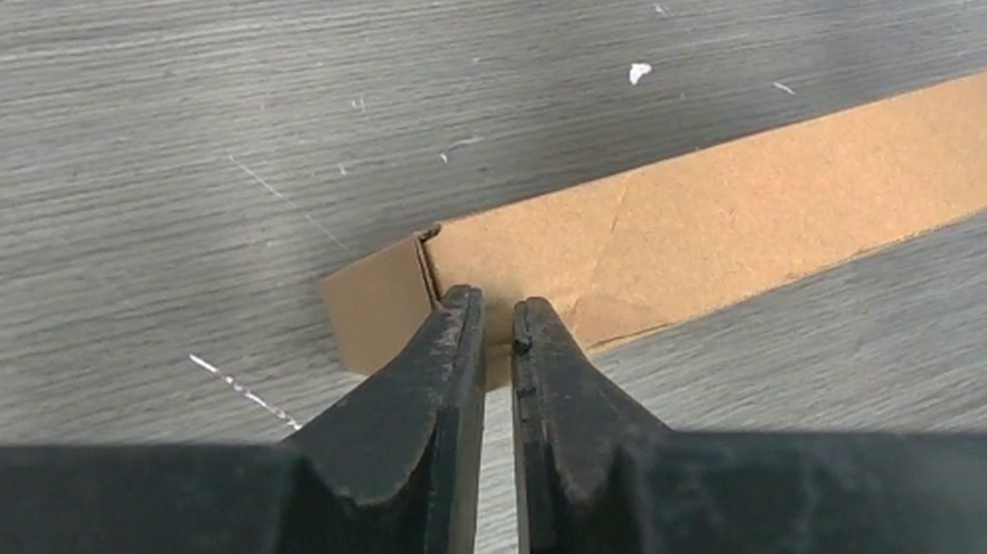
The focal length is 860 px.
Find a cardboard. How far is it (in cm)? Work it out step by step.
Pixel: (657, 244)
Opposite edges: (741, 141), (781, 284)
Size in pixels = √((781 − 741)² + (284 − 141)²) = 148 px
Real size ≈ 3.0 cm
Distance = focal length × real size ÷ size in pixels = 860 × 3.0 ÷ 148 = 17.4 cm
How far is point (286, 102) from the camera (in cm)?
27.6
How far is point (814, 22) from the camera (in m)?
0.352
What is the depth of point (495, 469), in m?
0.286
